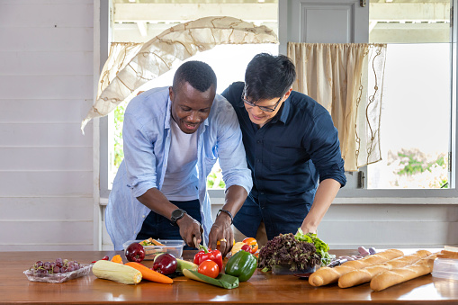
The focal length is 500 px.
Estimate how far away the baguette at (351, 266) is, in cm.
197.8
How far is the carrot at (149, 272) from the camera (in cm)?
200.4
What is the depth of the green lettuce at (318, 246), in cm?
219.1
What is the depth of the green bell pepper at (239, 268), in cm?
201.2
